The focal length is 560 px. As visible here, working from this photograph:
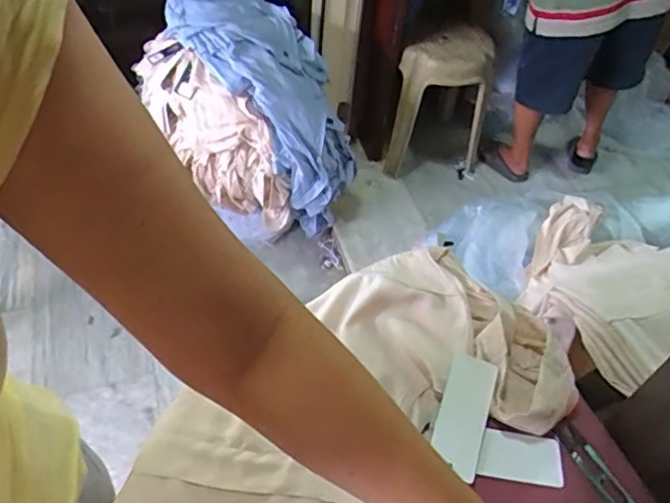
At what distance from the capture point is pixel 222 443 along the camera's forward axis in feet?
1.755

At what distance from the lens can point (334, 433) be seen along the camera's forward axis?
348mm

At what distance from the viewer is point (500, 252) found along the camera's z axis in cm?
130.4

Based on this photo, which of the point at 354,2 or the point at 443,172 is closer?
the point at 354,2

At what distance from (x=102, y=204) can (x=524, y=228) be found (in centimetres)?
123.3

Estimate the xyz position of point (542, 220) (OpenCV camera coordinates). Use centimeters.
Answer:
(50.8, -7.7, 136.0)

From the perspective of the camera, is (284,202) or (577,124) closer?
(284,202)

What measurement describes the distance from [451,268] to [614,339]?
1.434 ft

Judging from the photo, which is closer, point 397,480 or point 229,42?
point 397,480

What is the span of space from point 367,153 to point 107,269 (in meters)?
1.732

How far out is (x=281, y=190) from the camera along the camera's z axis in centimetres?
144.4

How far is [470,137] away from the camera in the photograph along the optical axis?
1.850 meters

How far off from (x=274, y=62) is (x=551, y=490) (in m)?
1.173

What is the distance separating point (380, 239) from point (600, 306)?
2.641ft

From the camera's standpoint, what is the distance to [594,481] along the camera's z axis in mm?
510

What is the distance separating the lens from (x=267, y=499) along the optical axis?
50.0cm

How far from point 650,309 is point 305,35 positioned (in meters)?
1.055

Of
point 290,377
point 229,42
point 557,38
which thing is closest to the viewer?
point 290,377

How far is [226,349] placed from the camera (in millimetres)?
323

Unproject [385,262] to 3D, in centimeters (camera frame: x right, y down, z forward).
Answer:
(6.1, 1.4, 67.9)

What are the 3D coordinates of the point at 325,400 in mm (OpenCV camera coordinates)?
(-6, 93, 347)

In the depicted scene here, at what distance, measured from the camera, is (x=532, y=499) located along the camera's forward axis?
502mm

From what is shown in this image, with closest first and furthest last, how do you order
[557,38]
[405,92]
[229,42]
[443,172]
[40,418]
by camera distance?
[40,418]
[229,42]
[557,38]
[405,92]
[443,172]
